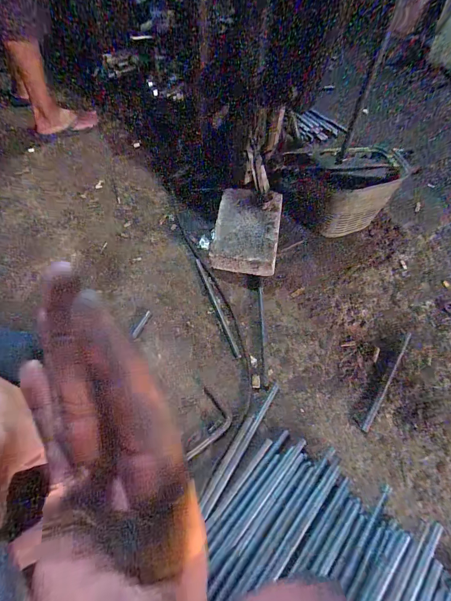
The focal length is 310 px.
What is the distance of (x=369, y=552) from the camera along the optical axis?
22.16 inches

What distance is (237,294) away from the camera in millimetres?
917

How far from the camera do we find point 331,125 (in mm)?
882

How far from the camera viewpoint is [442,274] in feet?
3.295

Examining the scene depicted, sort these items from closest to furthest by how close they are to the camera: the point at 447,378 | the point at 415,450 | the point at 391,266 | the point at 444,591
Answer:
the point at 444,591, the point at 415,450, the point at 447,378, the point at 391,266

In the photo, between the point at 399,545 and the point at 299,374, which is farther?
the point at 299,374

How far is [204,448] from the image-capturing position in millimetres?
708

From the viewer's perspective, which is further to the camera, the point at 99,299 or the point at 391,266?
the point at 391,266

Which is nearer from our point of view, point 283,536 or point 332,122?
point 283,536

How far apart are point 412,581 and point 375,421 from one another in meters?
0.297

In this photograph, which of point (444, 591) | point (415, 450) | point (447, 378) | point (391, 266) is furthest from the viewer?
point (391, 266)

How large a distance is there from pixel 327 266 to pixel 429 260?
36.7cm

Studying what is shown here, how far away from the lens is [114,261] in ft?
3.224

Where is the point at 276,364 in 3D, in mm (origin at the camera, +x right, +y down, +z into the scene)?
(136, 170, 812)

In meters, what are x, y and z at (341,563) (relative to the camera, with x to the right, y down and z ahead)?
(0.213, 0.481, 0.559)

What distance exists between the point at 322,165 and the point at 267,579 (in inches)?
40.53

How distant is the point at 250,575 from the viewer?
0.553 m

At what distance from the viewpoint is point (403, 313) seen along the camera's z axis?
3.059ft

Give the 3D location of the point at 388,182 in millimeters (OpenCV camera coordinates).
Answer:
(471, -341, 882)

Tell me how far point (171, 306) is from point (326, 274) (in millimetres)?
492

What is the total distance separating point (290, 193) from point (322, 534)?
2.968ft

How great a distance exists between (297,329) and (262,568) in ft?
1.755

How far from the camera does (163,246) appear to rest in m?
1.005
